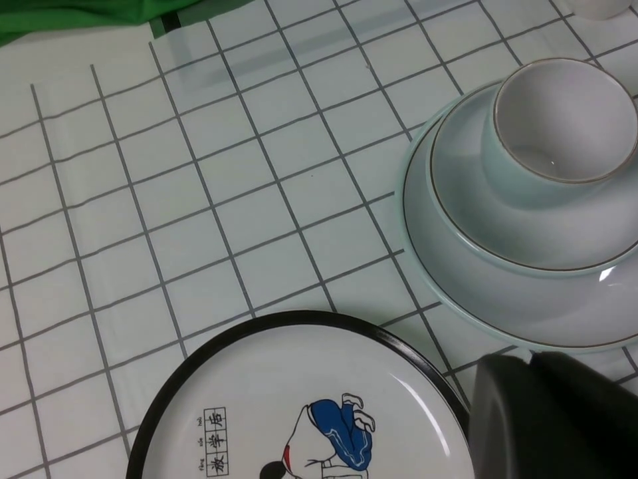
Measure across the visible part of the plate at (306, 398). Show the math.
Real size ~ 16.3 cm
Opposite edges: (157, 395), (454, 395)
Size in the image = 454 - 157 = 297 px
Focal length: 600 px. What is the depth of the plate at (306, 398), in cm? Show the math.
Distance = focal length * real size / size in the image = 600 * 16.3 / 297 = 32.9 cm
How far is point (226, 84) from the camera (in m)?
0.443
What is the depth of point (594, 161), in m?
0.325
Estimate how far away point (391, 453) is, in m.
0.329
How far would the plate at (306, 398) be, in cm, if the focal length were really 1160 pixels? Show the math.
Distance = focal length * real size / size in the image = 1160 * 16.3 / 297 = 63.7 cm
